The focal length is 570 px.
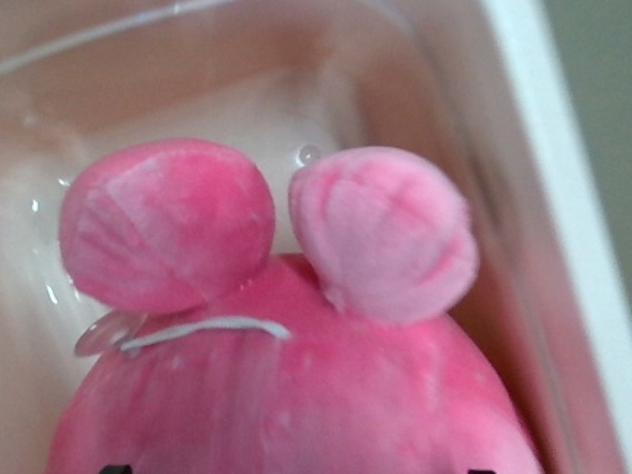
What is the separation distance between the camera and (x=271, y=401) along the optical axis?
165 mm

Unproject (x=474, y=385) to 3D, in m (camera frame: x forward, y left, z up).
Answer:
(0.171, -0.049, -0.046)

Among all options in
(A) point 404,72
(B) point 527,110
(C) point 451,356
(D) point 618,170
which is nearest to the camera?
(B) point 527,110

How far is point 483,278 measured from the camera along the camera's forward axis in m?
0.22

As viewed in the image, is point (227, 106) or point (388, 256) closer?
point (388, 256)

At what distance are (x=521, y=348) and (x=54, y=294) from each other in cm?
21.1

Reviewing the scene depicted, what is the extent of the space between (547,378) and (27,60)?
0.21 metres

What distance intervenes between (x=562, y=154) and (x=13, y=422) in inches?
9.36

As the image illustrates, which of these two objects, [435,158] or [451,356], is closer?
[451,356]

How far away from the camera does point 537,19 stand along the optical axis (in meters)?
0.15

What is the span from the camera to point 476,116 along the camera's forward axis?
0.596 feet

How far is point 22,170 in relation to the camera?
259 mm

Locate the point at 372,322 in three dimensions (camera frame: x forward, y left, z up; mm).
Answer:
(177, -18, -27)

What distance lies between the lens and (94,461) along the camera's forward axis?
0.17m

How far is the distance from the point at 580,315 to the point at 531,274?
0.02 metres

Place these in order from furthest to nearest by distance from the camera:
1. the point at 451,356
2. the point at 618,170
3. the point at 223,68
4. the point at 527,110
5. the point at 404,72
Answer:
the point at 618,170 > the point at 223,68 > the point at 404,72 > the point at 451,356 > the point at 527,110

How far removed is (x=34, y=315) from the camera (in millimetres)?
267

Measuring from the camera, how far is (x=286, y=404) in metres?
0.16

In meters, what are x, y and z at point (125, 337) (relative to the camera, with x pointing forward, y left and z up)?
(0.192, 0.064, -0.034)

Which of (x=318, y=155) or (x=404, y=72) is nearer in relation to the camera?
(x=404, y=72)

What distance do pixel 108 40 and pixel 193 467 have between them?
0.489 ft

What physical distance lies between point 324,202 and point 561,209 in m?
0.07

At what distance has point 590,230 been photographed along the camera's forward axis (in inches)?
6.03
